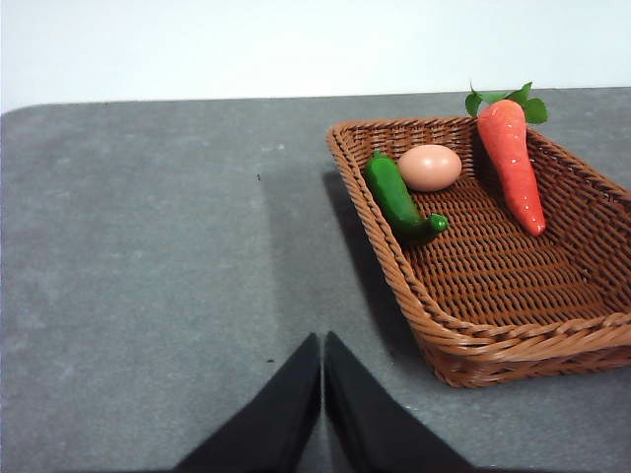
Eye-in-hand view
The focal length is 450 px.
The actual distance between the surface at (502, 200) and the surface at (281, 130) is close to 31 centimeters.
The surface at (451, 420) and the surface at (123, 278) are 25 centimeters apart.
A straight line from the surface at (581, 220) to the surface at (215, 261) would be 29 centimeters long.
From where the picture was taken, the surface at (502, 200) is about 42 centimeters away.
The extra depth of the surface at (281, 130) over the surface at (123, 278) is 27 centimeters.
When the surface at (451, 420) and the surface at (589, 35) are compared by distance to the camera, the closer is the surface at (451, 420).
